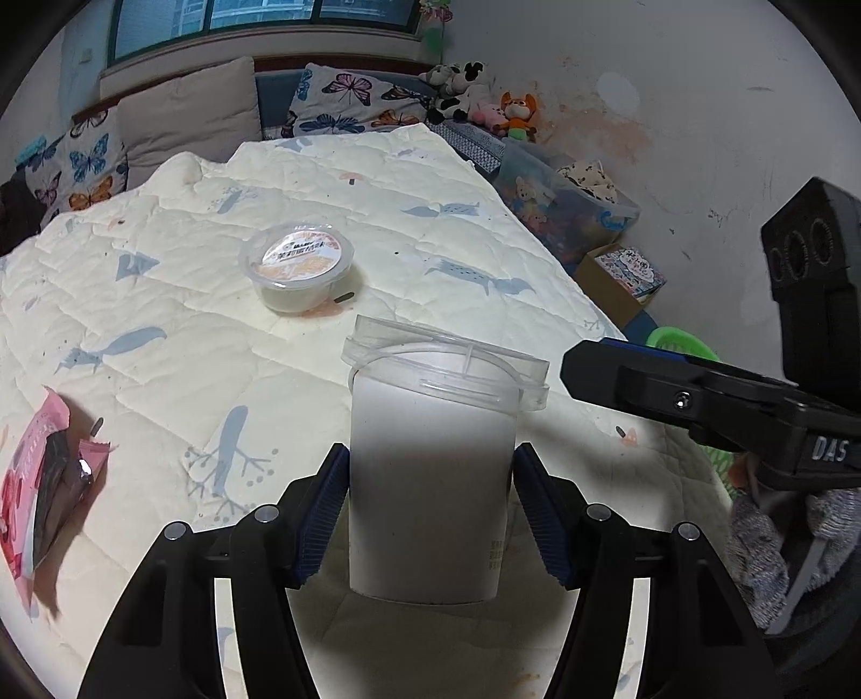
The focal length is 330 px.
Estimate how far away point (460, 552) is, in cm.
8.8
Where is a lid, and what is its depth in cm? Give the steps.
Pixel: (414, 357)
Endpoints: (441, 397), (451, 334)
Apparent size = sqrt((451 - 441)^2 + (397 - 334)^2) = 64 px
Physical size: about 2.0 cm
Depth = focal length * physical size / apparent size = 330 * 2.0 / 64 = 10.3 cm
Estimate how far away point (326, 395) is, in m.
0.165
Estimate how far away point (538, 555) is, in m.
0.139
